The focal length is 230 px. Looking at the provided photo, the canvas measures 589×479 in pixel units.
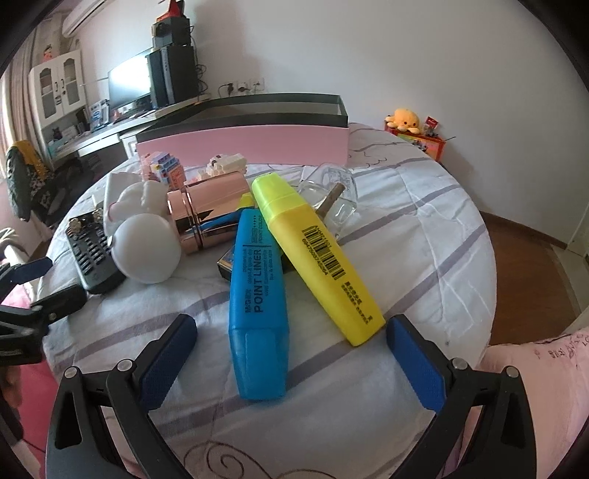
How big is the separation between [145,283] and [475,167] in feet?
5.762

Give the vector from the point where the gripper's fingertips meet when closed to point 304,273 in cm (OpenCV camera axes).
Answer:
(0.6, -2.7, -2.4)

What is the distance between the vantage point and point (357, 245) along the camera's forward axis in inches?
5.56

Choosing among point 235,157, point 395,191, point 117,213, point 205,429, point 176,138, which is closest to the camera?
point 205,429

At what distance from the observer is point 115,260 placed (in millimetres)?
101

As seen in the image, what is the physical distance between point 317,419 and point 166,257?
11.3 cm

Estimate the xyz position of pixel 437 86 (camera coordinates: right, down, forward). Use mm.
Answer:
(845, -947, 824)

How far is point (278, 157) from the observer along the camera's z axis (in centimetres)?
23.3

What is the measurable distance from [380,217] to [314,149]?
0.355 feet

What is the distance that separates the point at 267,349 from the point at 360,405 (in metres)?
0.046

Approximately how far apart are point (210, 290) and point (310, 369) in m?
0.069

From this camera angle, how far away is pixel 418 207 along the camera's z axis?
0.173 meters

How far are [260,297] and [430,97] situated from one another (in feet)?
4.791

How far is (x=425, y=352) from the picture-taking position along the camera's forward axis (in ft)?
0.225

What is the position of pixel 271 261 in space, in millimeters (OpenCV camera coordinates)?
(-9, 4, 109)

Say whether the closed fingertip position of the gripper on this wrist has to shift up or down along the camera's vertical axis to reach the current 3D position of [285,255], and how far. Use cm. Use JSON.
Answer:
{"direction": "up", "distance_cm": 3.5}

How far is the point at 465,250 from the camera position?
13.5 cm

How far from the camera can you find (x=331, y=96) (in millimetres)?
350

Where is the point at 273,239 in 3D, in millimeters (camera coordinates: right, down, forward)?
(-8, -7, 119)

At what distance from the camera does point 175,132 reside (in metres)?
0.222

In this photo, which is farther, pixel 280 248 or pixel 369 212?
pixel 369 212

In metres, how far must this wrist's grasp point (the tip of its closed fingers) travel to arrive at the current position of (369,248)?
0.064

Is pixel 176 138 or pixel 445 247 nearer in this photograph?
pixel 445 247

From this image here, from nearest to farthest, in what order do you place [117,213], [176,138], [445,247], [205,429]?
1. [205,429]
2. [117,213]
3. [445,247]
4. [176,138]

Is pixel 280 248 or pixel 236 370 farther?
pixel 280 248

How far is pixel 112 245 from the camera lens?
3.90 inches

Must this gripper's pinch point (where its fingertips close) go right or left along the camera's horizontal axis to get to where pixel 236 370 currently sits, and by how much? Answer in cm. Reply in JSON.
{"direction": "left", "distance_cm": 2.2}
